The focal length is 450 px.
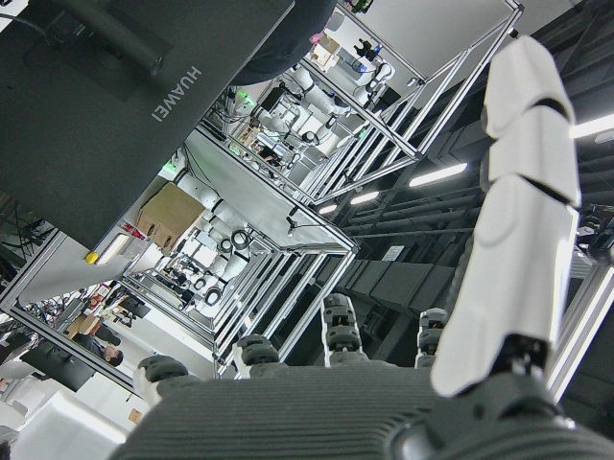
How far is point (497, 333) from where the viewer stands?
0.280 ft

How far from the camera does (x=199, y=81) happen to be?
2.301 ft

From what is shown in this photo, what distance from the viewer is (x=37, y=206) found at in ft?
2.083

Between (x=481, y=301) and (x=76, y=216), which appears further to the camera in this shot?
(x=76, y=216)

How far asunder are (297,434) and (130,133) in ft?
2.131

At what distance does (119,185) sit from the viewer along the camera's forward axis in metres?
0.659

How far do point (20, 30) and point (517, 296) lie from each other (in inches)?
32.63

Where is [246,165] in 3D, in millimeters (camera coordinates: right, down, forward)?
(-307, -336, 2199)

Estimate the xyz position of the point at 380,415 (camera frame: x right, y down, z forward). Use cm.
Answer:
(1.6, 3.9, 9.6)

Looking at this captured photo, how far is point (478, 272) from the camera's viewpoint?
3.67 inches

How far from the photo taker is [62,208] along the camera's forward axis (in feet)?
2.100

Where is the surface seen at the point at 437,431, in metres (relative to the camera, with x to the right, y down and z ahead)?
(0.025, 0.039, 0.087)

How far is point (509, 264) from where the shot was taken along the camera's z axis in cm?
8.8

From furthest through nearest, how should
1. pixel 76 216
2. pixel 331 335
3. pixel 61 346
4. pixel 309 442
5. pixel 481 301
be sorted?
pixel 61 346 → pixel 76 216 → pixel 331 335 → pixel 309 442 → pixel 481 301

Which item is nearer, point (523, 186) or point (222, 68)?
point (523, 186)

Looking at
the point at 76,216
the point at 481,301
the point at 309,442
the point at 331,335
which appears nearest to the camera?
the point at 481,301

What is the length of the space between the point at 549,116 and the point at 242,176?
91.89 inches

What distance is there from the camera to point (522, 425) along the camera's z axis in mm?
76

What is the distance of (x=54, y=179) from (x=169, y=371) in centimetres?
58.0

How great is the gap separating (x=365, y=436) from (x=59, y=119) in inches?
28.20

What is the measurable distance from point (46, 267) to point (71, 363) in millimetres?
555

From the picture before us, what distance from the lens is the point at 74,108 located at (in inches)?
26.20

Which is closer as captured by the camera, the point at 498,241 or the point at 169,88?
the point at 498,241
